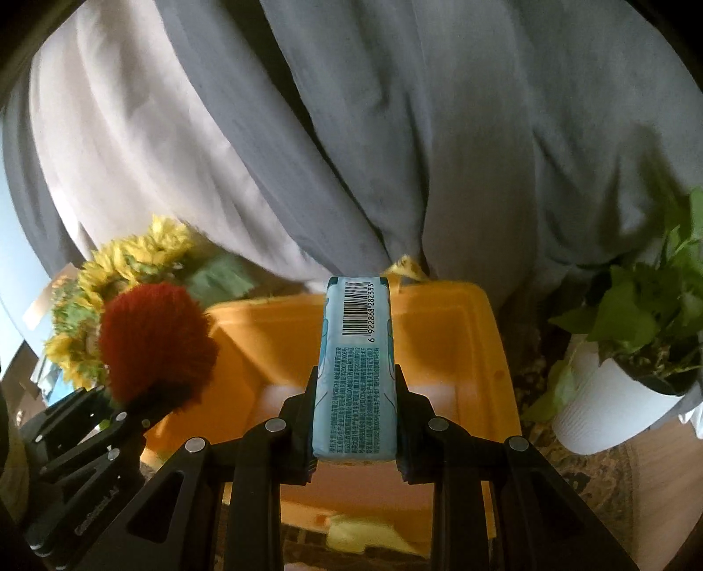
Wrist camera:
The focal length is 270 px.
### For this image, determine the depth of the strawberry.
4 inches

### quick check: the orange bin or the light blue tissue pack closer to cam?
the light blue tissue pack

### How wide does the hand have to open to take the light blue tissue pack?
1 inch

